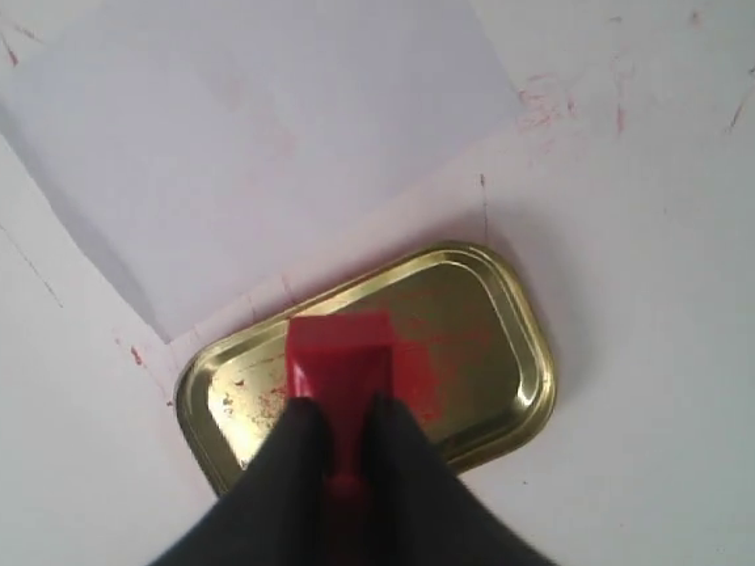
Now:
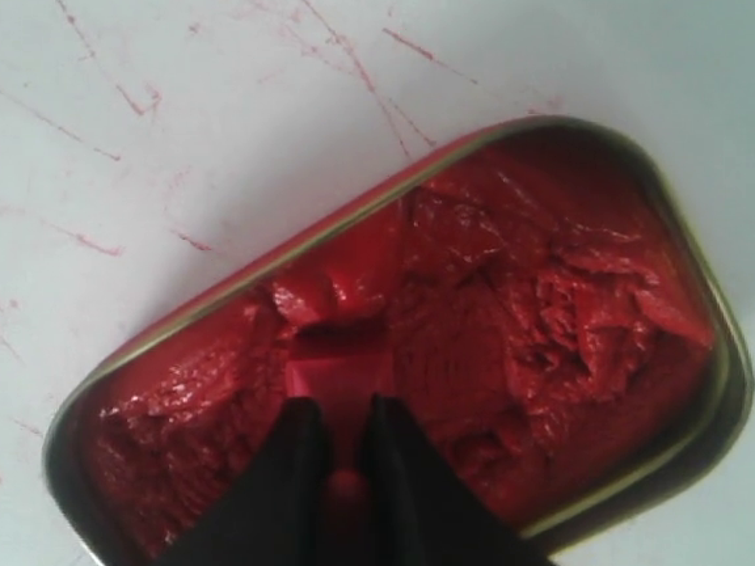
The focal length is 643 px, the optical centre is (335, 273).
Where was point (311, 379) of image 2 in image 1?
moved
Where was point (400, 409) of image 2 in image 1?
on the gripper
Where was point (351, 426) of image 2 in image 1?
moved
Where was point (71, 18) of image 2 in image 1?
out of view
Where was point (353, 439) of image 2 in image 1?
moved
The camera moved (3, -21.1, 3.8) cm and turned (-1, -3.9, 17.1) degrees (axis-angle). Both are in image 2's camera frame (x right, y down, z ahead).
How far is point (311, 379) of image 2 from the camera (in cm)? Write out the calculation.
Same point in image 1: it moved, so can't triangulate
Estimated depth ≈ 11.5 cm
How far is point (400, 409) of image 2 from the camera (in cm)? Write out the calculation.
Same point in image 1: it moves with the camera, so can't triangulate
Estimated depth ≈ 10.9 cm
